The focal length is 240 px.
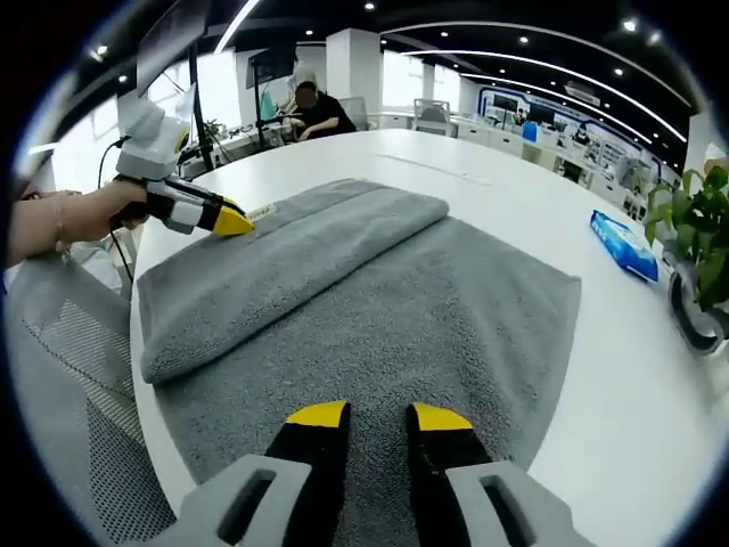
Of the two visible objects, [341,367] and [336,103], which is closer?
[341,367]

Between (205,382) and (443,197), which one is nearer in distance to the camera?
(205,382)

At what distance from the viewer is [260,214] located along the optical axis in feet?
0.88

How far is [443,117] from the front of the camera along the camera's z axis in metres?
2.08

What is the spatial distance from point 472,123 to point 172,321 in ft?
9.56

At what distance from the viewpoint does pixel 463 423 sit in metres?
0.08

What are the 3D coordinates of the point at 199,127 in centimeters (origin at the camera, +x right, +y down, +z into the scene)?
(-65.6, -61.2, 55.8)

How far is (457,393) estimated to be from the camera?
0.12m

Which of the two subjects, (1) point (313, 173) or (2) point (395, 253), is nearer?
(2) point (395, 253)

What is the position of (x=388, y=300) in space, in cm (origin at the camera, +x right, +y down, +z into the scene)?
(1.0, 0.7, 17.6)

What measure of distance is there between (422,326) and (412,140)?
837 millimetres

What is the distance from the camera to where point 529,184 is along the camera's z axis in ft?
1.52

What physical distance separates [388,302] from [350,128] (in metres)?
2.19

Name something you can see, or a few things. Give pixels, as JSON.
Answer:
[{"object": "thick band", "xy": [285, 258]}, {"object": "mesh chair", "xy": [79, 342]}]

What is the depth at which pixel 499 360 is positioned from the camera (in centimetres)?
13.8

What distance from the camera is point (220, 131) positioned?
73.23 inches

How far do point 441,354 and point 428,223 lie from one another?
158 mm

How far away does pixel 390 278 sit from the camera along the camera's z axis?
19.3cm
